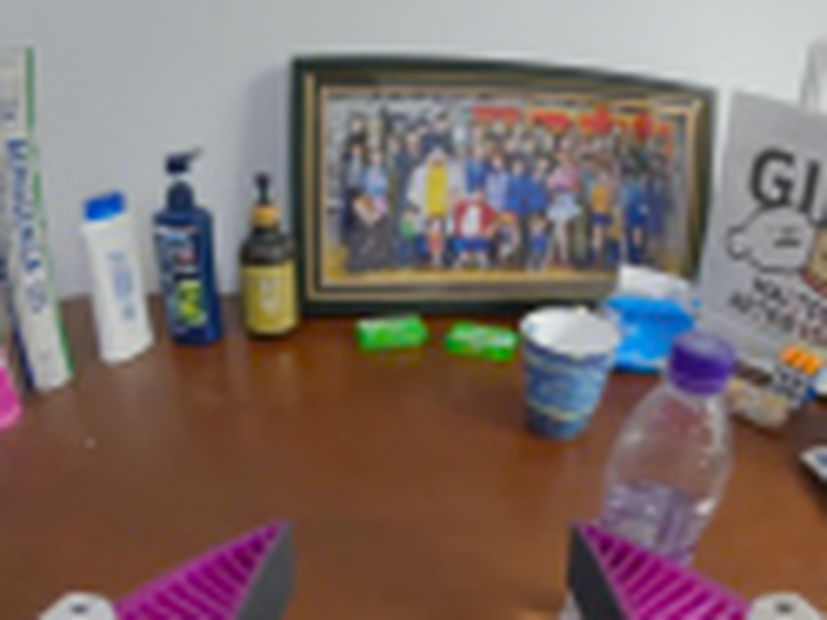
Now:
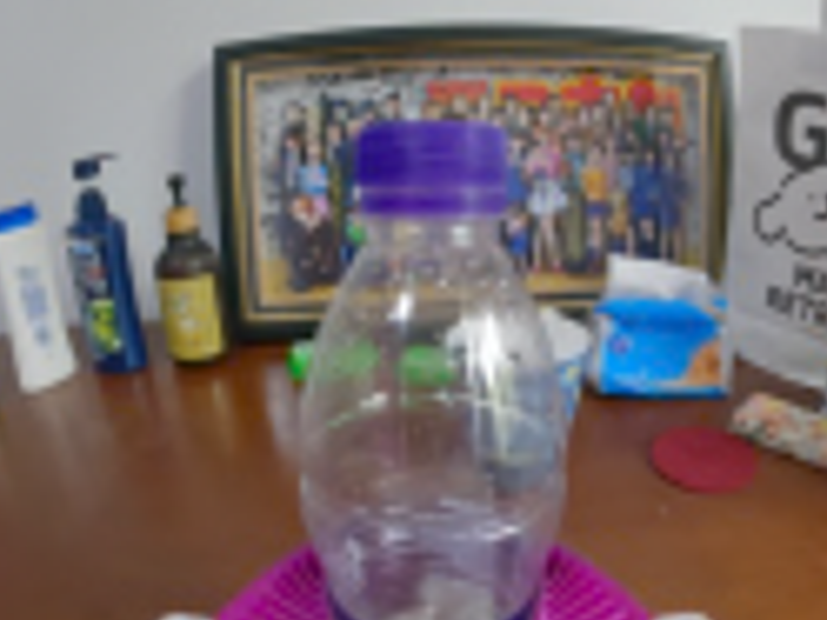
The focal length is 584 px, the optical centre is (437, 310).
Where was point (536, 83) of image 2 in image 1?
[560, 112]
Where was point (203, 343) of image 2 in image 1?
[280, 319]
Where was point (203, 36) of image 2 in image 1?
[270, 41]
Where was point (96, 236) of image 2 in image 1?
[188, 227]
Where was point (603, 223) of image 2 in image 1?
[604, 230]
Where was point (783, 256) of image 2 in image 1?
[746, 270]
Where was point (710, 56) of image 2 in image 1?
[700, 102]
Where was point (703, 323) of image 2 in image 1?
[684, 318]
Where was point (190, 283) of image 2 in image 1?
[273, 269]
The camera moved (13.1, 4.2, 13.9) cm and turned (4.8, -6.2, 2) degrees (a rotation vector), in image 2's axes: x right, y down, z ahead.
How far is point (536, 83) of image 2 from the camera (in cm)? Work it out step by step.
Same point in image 1: (560, 112)
Lens distortion: too large to triangulate
Depth ~ 61.8 cm
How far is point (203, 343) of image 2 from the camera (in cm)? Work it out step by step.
Same point in image 1: (280, 319)
Lens distortion: too large to triangulate
Depth ~ 58.0 cm
